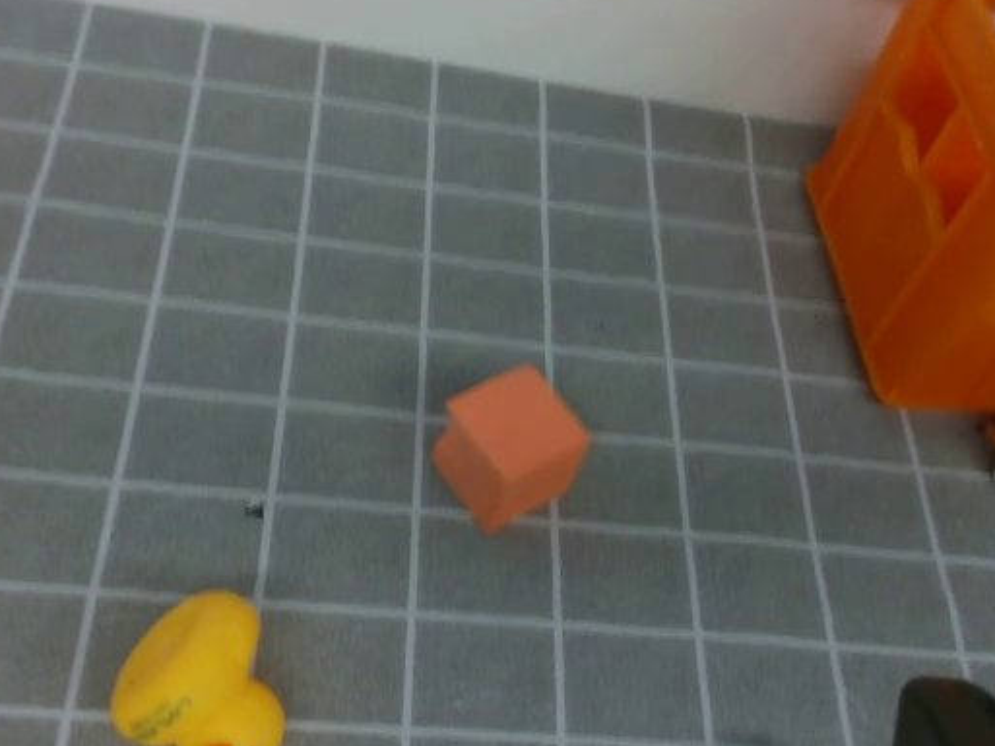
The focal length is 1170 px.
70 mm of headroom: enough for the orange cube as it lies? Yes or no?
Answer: yes
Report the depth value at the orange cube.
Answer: 383 mm
